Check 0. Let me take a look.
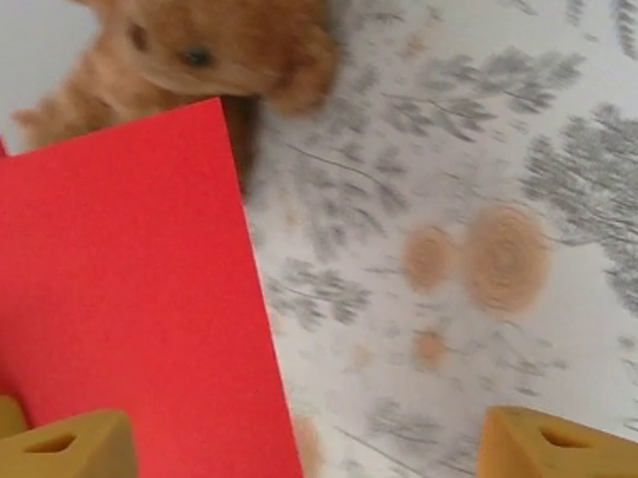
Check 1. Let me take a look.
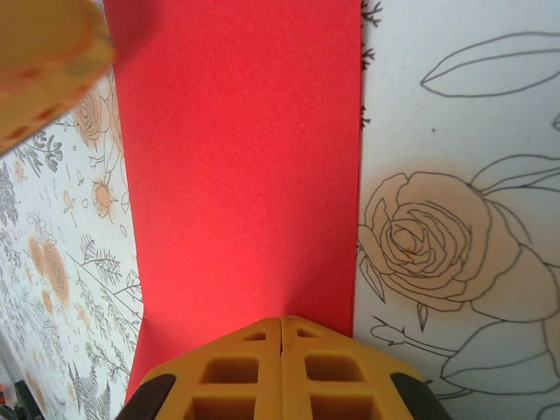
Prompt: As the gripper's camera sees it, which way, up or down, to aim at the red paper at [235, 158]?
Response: Up.

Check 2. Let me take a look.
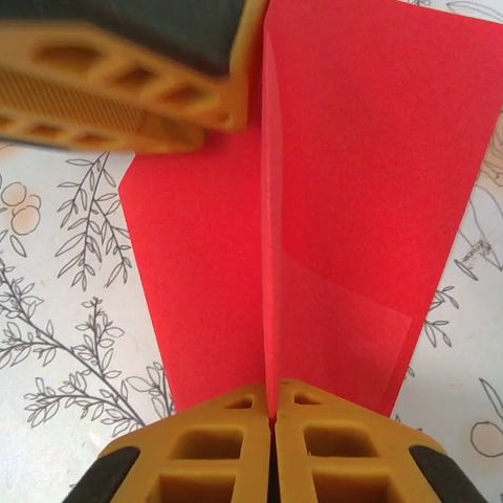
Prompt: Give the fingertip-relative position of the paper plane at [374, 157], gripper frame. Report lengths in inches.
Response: Right 1 inch, then up 2 inches, then forward 2 inches.

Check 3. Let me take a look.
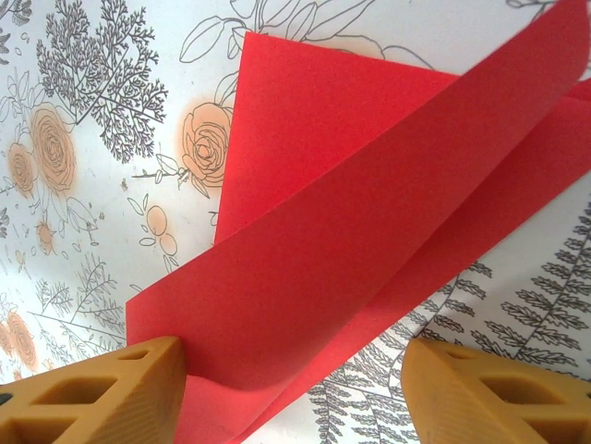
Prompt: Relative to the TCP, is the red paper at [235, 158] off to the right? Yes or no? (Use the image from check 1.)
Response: No.

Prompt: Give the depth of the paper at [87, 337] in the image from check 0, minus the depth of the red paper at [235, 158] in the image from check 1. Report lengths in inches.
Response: 4 inches.

